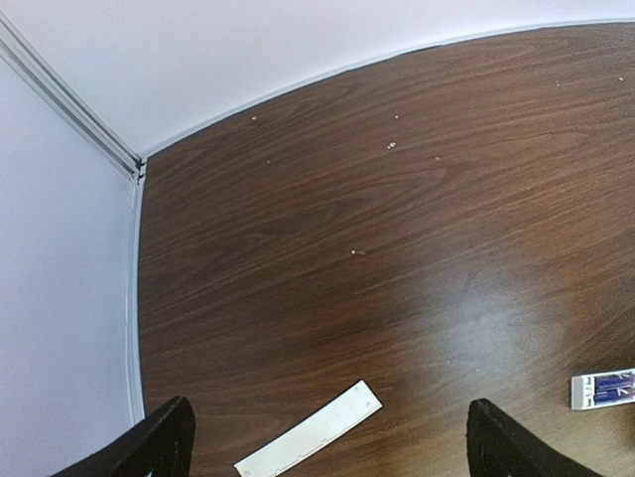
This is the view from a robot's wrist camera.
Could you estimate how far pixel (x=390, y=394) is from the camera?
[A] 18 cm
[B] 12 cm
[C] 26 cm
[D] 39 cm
C

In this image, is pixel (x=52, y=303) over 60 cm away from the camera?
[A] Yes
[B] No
B

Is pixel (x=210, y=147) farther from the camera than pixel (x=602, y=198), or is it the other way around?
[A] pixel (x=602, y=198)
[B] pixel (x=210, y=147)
B

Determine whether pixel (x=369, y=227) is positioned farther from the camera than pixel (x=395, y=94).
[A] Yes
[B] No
B

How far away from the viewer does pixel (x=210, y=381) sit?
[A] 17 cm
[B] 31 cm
B

